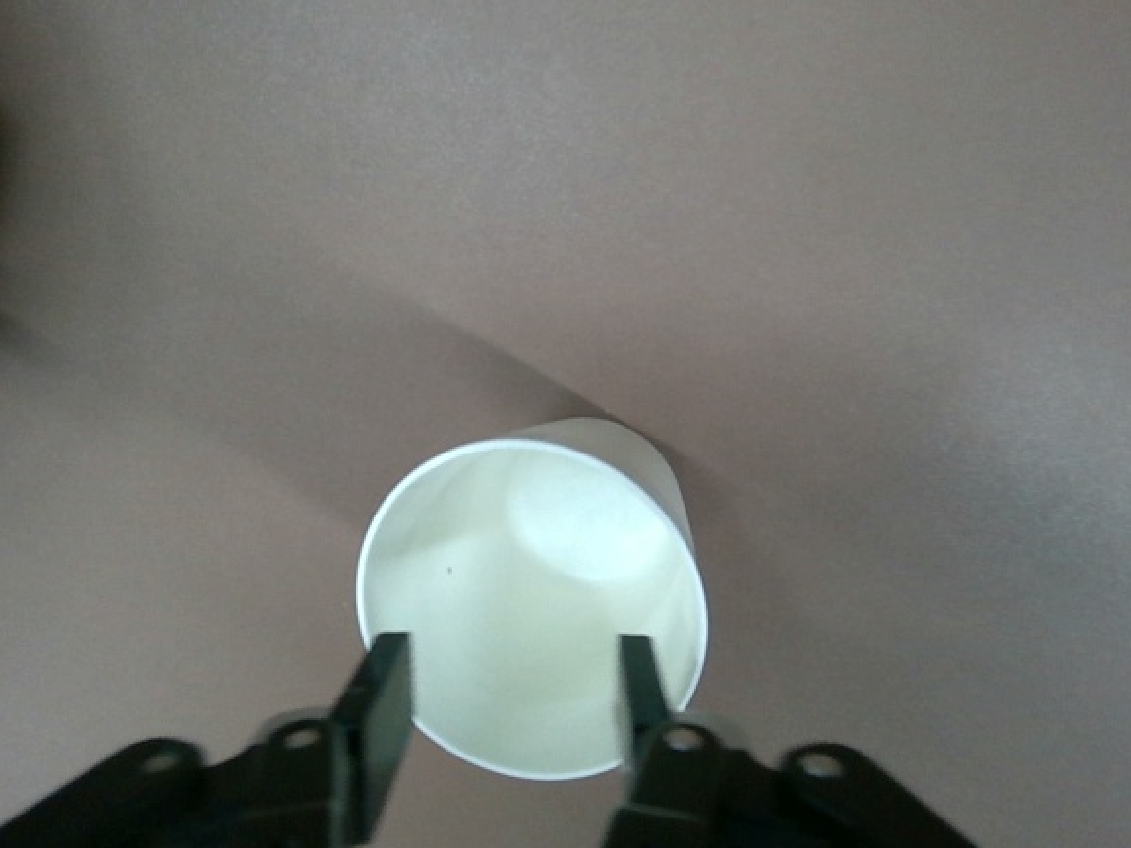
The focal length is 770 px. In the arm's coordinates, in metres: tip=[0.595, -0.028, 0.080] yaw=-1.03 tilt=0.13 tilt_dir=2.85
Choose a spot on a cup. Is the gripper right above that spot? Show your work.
Cup: pixel (534, 565)
Where the gripper would land: (544, 585)
Error right in the picture ≈ -0.004 m
Error up in the picture ≈ 0.003 m
Picture right, in the arm's axes = (cos(yaw), sin(yaw)) = (cos(-1.03), sin(-1.03)) = (0.515, -0.857)
Picture up, in the arm's axes = (-sin(yaw), cos(yaw)) = (0.857, 0.515)
Move = error right × picture right + error up × picture up = -0.004 × (0.515, -0.857) + 0.003 × (0.857, 0.515) = (0.001, 0.005) m
Goal = tip + move = (0.595, -0.028) + (0.001, 0.005) = (0.596, -0.023) m
Length of the move = √(0.001² + 0.005²) = 0.005 m
Lined up (within 0.02 m)? 0.005 < 0.02, so yes
